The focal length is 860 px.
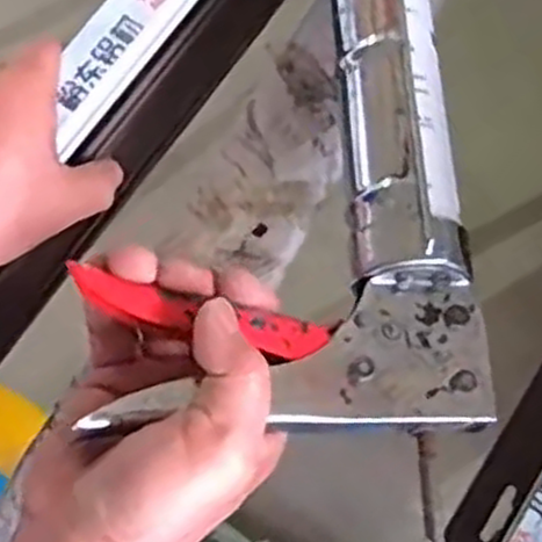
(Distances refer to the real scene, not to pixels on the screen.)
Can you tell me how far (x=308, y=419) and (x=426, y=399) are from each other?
1.98 inches

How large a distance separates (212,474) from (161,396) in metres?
0.040

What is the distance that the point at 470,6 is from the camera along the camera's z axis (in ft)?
4.014

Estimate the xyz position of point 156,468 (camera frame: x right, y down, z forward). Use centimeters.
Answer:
(-4.0, 6.9, 31.1)

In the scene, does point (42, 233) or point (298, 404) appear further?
point (42, 233)

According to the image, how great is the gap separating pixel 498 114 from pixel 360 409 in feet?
3.243

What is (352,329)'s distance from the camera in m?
0.361

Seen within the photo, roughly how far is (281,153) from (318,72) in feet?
0.189

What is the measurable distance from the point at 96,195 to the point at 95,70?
0.064 metres

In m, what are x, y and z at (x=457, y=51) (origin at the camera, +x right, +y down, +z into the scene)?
(0.277, -0.326, 1.250)

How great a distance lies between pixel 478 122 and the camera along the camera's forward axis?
4.114 ft

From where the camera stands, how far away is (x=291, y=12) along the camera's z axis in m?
0.517

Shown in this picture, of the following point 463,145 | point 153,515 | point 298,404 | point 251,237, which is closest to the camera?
point 153,515

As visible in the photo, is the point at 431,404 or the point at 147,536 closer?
the point at 147,536

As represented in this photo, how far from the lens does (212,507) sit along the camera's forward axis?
32.3cm

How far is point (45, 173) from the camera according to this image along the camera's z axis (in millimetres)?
412

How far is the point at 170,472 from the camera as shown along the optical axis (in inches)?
12.24

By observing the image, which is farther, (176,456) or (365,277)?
(365,277)

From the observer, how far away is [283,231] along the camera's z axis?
474mm

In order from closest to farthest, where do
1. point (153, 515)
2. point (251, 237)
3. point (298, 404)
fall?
1. point (153, 515)
2. point (298, 404)
3. point (251, 237)

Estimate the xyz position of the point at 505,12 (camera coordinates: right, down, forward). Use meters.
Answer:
(0.338, -0.374, 1.206)

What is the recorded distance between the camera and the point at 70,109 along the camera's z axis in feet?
1.430
